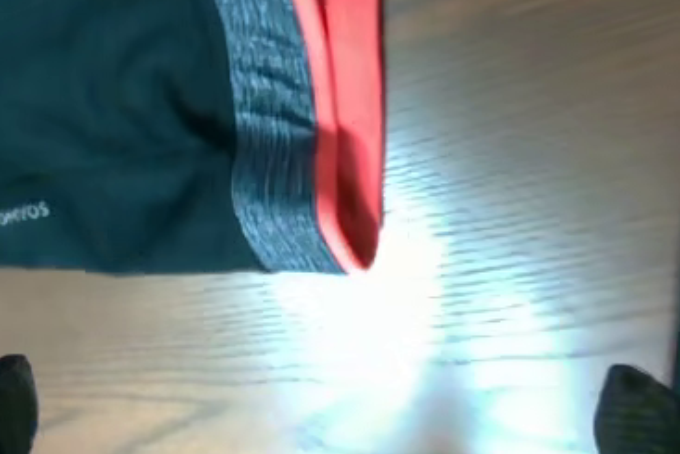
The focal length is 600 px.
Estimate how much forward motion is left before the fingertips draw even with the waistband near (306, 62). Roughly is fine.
0.17 meters
